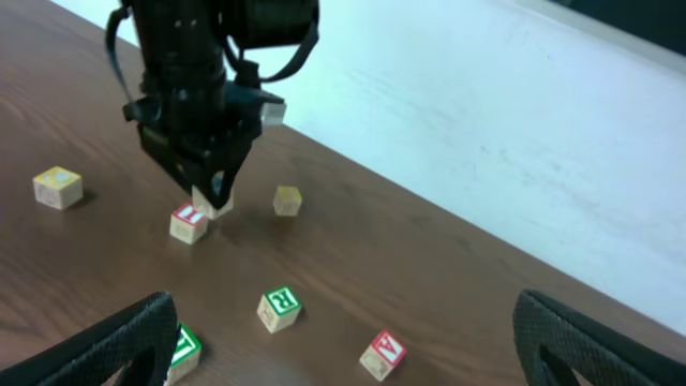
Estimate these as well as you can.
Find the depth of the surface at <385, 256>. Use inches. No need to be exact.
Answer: 20 in
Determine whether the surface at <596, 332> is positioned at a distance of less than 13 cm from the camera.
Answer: Yes
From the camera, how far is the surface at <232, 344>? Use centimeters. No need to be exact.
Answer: 33 cm
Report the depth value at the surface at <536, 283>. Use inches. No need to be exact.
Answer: 23 in
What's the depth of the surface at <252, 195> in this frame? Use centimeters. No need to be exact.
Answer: 51 cm
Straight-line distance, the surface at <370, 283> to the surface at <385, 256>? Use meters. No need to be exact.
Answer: 0.06 m
